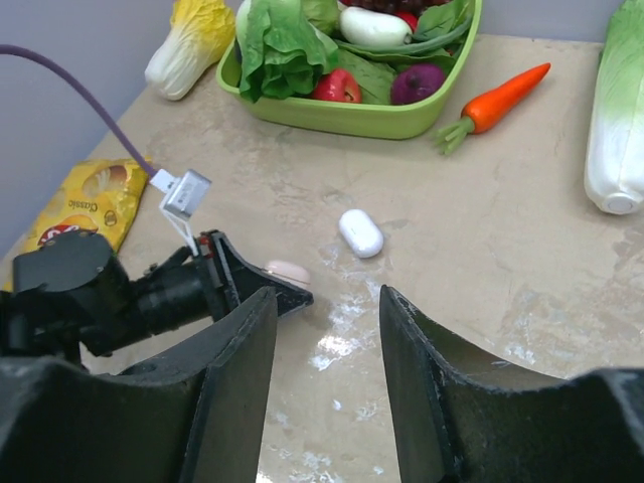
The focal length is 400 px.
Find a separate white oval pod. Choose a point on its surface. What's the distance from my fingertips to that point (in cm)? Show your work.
Where the fingertips would meet: at (326, 295), depth ≈ 14.9 cm
Separate white oval pod: at (358, 228), depth ≈ 46.8 cm
Forward = object depth − fingertip depth = 46.8 − 14.9 = 31.9 cm
Right of the fingertips ≈ 3.5 cm
Down from the fingertips ≈ -4.0 cm
Distance = √(forward² + right² + down²) = √(31.9² + 3.5² + (-4.0)²) = 32.3 cm
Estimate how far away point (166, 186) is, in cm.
35.9
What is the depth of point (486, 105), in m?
0.500
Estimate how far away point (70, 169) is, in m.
0.695
